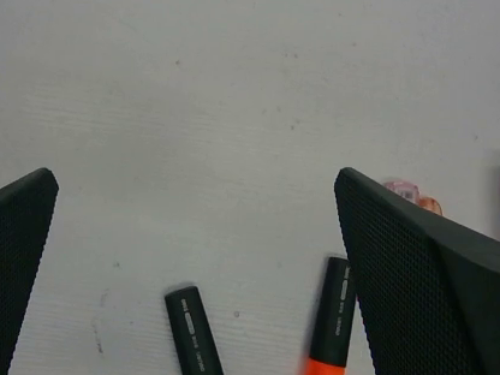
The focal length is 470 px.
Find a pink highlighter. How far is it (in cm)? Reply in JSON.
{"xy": [201, 370], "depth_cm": 31.0}
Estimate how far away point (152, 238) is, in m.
0.334
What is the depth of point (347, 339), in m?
0.332
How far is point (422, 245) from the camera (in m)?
0.088
